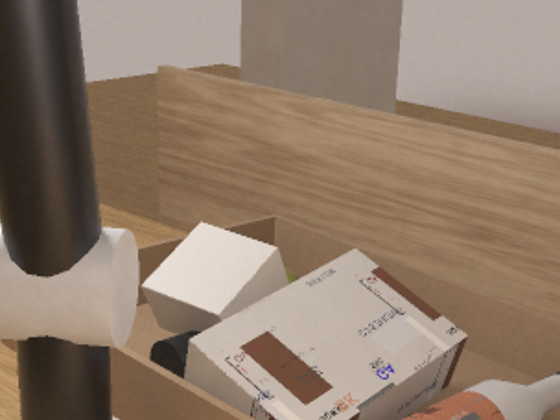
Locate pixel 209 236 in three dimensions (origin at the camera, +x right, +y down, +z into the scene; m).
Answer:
(-0.073, 0.029, 1.107)

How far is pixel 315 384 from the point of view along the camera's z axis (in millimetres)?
894

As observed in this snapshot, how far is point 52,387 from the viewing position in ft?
2.770

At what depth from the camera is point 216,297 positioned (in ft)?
3.403

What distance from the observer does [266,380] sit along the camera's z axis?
88.9 cm

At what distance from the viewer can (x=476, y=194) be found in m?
1.465

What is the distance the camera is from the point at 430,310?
38.98 inches

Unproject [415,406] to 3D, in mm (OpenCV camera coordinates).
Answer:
(129, 186, 977)

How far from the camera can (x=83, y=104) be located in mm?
769

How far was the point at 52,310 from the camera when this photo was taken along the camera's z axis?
81.2 cm

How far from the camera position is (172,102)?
6.006 feet
